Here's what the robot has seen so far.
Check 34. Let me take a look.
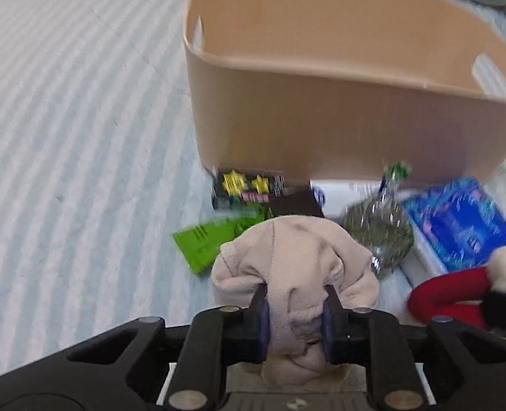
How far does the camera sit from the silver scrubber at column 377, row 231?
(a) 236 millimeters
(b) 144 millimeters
a
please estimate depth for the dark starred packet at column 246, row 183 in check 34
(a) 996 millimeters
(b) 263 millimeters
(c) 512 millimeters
b
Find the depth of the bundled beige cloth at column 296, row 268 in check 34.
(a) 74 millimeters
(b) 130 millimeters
b
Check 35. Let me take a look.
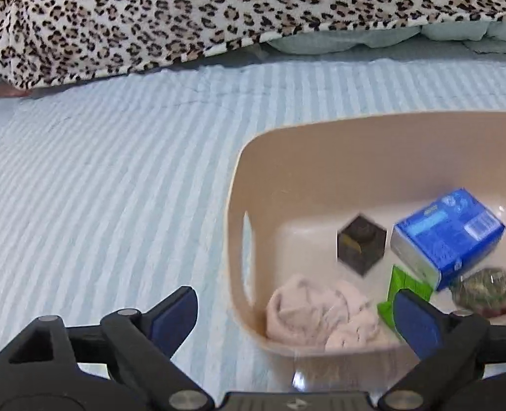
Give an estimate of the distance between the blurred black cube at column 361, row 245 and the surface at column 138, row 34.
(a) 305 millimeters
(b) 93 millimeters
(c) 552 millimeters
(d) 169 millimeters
c
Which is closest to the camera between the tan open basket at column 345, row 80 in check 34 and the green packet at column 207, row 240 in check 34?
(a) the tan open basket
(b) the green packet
a
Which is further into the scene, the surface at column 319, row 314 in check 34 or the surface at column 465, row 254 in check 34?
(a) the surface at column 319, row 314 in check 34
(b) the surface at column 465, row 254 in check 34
b
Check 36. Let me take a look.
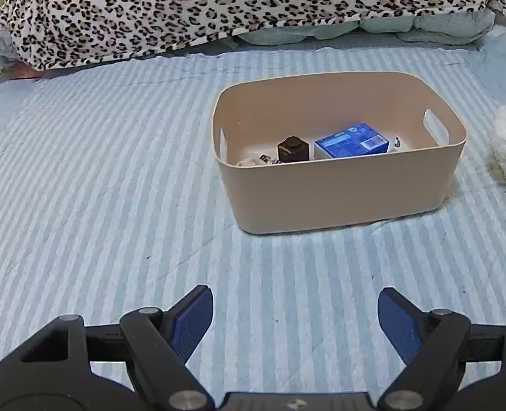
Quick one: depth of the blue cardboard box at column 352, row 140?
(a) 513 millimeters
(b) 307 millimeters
a
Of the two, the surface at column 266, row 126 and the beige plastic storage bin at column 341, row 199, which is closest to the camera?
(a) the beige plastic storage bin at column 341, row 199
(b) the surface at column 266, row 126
a
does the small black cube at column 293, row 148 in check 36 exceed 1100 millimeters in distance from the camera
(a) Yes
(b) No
b
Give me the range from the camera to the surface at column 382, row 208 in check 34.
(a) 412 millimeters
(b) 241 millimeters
b
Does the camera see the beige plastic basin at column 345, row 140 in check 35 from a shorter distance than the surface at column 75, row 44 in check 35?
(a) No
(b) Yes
b
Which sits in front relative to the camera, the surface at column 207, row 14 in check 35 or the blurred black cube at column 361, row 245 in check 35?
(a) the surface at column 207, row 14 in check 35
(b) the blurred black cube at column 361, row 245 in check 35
b
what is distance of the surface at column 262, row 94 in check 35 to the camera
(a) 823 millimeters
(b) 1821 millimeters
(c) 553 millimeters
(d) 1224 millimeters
c
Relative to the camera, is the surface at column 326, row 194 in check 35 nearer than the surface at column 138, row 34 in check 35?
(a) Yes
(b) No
a
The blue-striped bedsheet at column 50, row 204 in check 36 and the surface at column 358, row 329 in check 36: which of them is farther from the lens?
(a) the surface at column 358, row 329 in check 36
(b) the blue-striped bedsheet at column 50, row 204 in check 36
b
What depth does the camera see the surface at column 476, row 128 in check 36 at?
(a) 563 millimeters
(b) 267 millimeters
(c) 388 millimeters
a
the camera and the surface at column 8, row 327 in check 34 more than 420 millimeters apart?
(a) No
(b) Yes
a
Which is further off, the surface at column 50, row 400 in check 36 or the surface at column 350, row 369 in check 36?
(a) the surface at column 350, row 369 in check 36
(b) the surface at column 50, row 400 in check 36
a
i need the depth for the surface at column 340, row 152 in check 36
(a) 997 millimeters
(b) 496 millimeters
b
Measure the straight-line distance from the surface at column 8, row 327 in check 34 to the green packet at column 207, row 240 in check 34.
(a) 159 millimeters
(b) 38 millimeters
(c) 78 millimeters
a
